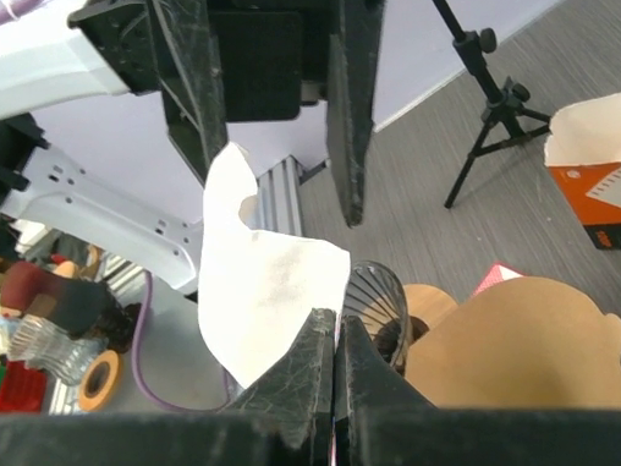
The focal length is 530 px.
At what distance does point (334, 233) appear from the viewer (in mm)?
712

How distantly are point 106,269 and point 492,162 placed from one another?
839mm

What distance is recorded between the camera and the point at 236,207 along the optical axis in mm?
179

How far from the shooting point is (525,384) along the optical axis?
0.893 feet

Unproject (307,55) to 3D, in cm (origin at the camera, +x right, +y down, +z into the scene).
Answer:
(-0.1, -7.6, 23.1)

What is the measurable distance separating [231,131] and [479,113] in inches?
15.22

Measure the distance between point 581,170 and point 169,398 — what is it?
0.619 metres

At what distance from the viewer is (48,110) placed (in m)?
0.784

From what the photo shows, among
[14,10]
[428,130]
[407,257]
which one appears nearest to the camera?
[14,10]

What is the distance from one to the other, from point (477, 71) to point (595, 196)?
181 mm

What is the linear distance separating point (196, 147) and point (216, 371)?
0.542 meters

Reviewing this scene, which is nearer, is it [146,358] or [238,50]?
[238,50]

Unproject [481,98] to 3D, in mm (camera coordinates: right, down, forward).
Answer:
(216, -169, 661)

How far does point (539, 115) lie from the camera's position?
1.750 feet

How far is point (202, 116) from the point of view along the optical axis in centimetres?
18.6

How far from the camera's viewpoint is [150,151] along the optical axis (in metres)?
0.846

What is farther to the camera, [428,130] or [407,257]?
[428,130]

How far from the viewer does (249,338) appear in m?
0.172

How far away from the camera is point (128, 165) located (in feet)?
2.818

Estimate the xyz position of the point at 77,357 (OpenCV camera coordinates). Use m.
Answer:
(-0.389, 0.210, 0.902)

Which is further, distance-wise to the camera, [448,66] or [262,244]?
[448,66]

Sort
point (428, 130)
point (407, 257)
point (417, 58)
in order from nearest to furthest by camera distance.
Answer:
point (407, 257)
point (428, 130)
point (417, 58)

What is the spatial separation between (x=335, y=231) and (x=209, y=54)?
20.92 inches
